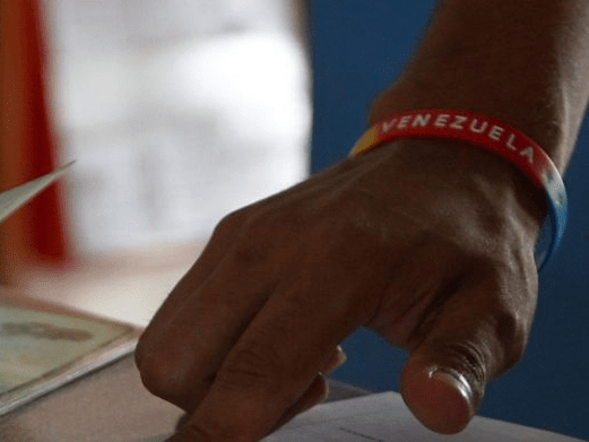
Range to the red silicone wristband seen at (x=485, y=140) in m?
It's about 0.589 m away.
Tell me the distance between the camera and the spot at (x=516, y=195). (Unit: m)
It's roughly 0.582 m from the lens.
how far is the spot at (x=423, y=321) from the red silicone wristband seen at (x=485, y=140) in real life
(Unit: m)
Somewhere around 0.070 m.
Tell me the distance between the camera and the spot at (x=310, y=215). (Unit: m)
0.560 m or so.
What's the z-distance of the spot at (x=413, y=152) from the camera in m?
Its depth is about 0.588 m.
